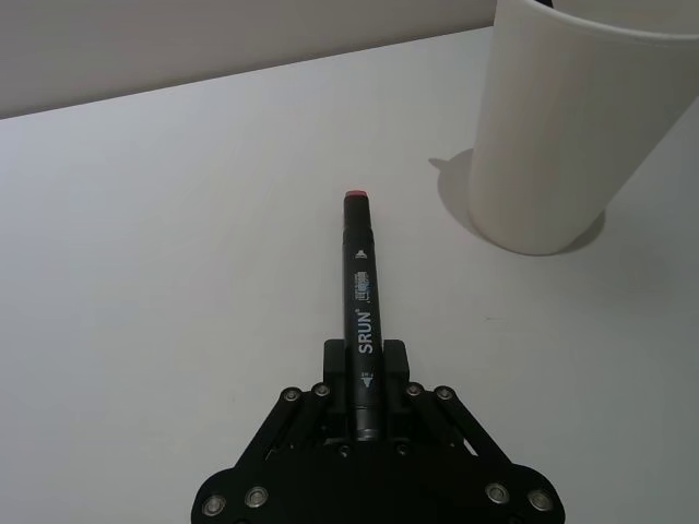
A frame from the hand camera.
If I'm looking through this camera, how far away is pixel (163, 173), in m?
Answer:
around 0.256 m
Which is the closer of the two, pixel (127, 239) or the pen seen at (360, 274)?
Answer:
the pen seen at (360, 274)
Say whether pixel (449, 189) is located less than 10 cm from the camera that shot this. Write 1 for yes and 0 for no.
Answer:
0
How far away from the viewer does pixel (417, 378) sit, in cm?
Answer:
around 17.4 cm
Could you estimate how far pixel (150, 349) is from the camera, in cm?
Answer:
around 18.1 cm
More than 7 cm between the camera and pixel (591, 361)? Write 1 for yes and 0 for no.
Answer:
1
